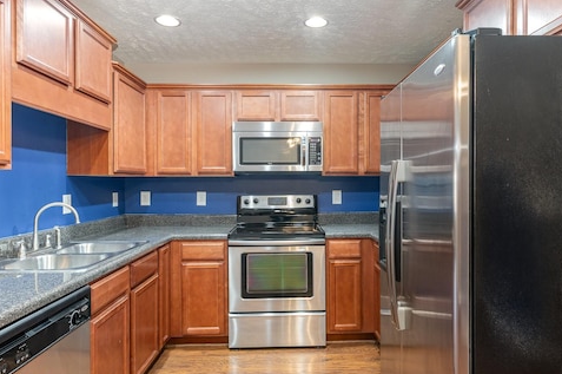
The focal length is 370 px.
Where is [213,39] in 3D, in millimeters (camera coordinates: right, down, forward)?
(-526, -1164, 2958)

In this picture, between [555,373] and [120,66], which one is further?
[120,66]

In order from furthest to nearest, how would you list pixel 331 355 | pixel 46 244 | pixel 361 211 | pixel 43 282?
pixel 361 211 → pixel 331 355 → pixel 46 244 → pixel 43 282

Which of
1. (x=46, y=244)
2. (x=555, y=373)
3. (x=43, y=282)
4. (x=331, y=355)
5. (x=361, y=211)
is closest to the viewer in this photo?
(x=555, y=373)

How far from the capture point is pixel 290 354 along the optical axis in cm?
288

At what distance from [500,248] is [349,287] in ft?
6.63

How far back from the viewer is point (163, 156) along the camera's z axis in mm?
3347

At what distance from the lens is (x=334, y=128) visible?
3333 mm

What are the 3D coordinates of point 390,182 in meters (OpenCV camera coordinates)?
(0.51, -0.02, 1.69)

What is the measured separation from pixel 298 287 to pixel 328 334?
49cm

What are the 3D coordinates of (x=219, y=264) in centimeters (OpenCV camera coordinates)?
(-50, 64, 302)

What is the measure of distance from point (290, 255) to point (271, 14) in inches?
70.1

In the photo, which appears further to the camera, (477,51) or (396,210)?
(396,210)

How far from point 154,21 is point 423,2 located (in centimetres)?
181

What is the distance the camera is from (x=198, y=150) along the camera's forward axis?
336 centimetres

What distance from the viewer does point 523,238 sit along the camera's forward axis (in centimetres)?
112

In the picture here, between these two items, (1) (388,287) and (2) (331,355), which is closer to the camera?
(1) (388,287)

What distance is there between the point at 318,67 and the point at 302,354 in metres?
2.60

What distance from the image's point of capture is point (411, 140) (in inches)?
60.2

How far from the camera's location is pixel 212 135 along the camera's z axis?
335 cm

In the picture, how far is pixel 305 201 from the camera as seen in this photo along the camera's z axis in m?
3.56

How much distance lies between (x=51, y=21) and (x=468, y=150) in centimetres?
207

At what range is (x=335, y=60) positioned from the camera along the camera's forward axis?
3.48 metres
